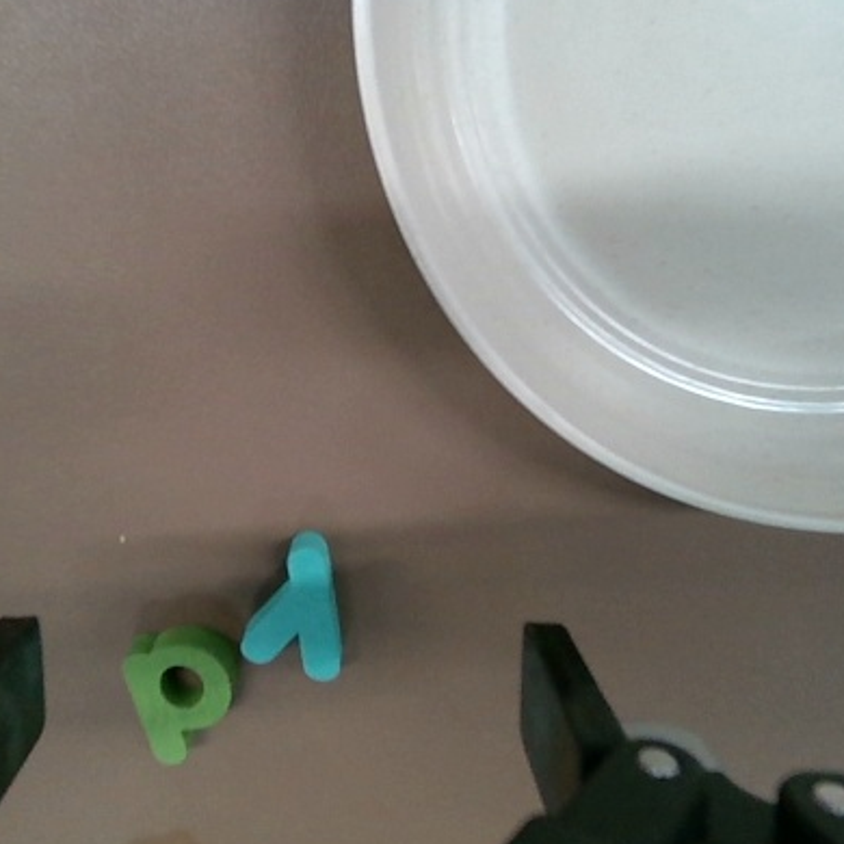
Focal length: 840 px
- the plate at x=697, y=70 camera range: 0.16 meters
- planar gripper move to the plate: 0.08 meters right / 0.11 meters up
